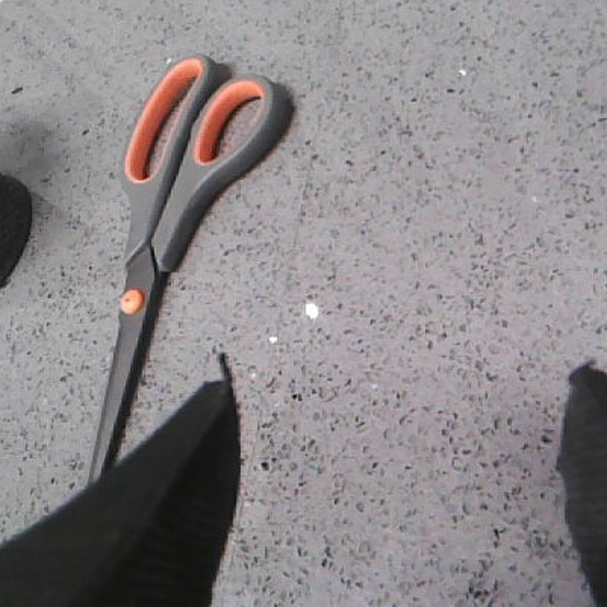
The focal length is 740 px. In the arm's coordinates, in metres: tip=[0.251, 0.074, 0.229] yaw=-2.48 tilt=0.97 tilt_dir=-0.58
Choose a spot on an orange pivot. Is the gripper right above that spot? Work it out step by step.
Orange pivot: pixel (133, 297)
Going straight down, the gripper lands at: (588, 529)
Error right in the picture ~ -0.164 m
Error up in the picture ~ 0.100 m
Picture right, in the arm's axes = (cos(yaw), sin(yaw)) = (cos(-2.48), sin(-2.48)) = (-0.789, -0.614)
Picture up, in the arm's axes = (-sin(yaw), cos(yaw)) = (0.614, -0.789)
Move = error right * picture right + error up * picture up = -0.164 * (-0.789, -0.614) + 0.100 * (0.614, -0.789) = (0.191, 0.022) m
Target = tip + move = (0.251, 0.074) + (0.191, 0.022) = (0.442, 0.096) m
Length of the move = sqrt(0.191**2 + 0.022**2) = 0.192 m
Lined up (within 0.02 m)? 0.192 >= 0.02, so no
